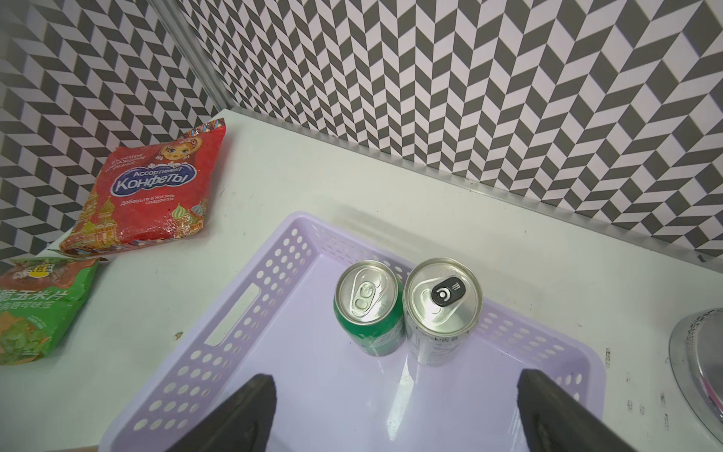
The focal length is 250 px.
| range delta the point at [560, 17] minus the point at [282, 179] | -21.2 cm. |
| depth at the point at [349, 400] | 27.5 cm. |
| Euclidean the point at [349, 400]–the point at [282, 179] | 35.2 cm. |
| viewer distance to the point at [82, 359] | 32.1 cm. |
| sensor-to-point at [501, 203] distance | 40.3 cm. |
